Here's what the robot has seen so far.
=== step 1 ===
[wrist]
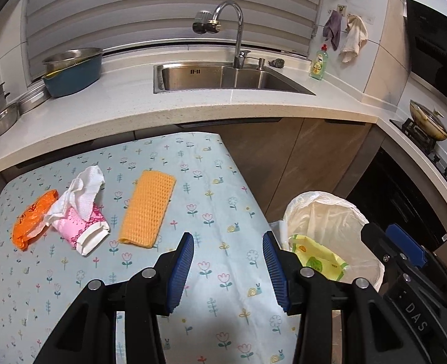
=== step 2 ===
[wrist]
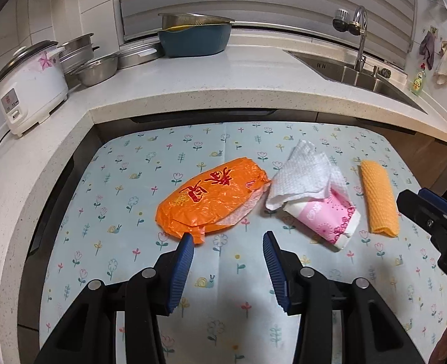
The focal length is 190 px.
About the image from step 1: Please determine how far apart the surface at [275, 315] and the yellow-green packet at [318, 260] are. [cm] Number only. 21.2
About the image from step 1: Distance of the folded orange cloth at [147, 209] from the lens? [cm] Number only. 26.8
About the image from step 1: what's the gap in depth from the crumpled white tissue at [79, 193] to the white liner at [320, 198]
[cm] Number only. 12.0
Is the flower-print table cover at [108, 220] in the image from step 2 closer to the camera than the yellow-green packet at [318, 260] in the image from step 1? yep
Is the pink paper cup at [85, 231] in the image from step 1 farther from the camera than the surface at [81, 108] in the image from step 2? nope
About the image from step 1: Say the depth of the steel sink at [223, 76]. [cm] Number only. 83.5
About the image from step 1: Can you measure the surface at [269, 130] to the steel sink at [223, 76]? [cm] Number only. 47.1
